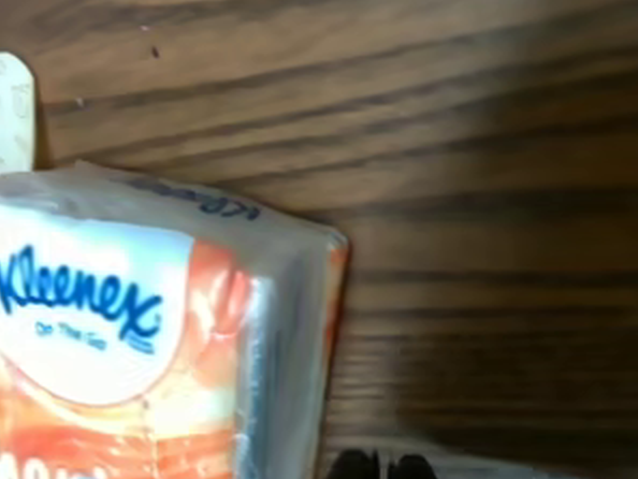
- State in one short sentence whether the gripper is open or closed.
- The gripper's dark tips are close together, so it looks closed or nearly closed.
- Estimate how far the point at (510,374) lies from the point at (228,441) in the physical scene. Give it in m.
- From the point at (228,441) to the point at (510,374) it is 0.040 meters.
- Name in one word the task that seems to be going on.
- Grasping
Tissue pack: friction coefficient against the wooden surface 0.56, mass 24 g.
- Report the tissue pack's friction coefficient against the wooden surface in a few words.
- 0.56
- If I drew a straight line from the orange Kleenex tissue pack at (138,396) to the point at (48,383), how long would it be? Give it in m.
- The point at (48,383) lies at a distance from the orange Kleenex tissue pack at (138,396) of about 0.015 meters.
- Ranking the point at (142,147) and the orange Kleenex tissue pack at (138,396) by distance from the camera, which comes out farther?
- Between the point at (142,147) and the orange Kleenex tissue pack at (138,396), the more distant from the lens is the point at (142,147).
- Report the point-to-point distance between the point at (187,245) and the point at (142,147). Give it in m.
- Measured in 3D, the distance from the point at (187,245) to the point at (142,147) is 0.036 meters.
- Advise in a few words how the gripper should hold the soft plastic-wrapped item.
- Grip gently, avoid crushing it
